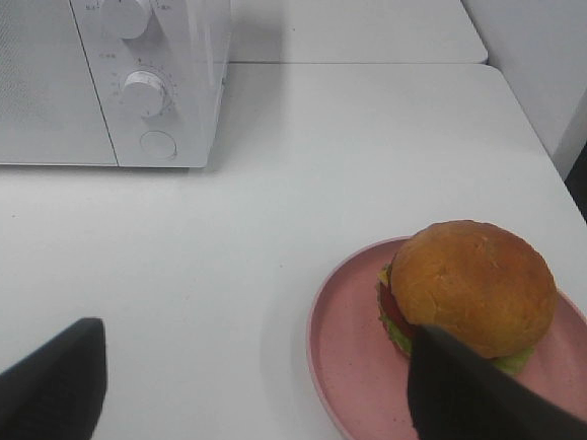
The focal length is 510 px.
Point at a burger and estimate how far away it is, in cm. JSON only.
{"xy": [470, 289], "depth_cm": 30.3}
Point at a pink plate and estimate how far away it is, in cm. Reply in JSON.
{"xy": [344, 345], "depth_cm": 38.5}
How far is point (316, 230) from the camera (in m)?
0.47
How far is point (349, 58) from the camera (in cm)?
69.1
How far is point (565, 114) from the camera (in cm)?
51.9
